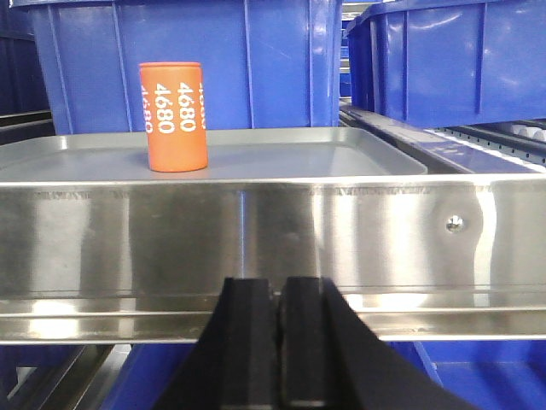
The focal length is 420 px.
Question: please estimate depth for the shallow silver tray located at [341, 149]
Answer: It's roughly 0.424 metres from the lens.

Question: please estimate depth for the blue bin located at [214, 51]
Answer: It's roughly 0.459 metres from the lens.

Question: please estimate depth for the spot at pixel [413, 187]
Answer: It's roughly 0.213 metres from the lens.

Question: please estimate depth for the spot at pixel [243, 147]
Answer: It's roughly 0.448 metres from the lens.

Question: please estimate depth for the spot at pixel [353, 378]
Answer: It's roughly 0.070 metres from the lens.

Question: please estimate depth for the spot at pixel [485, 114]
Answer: It's roughly 0.612 metres from the lens.

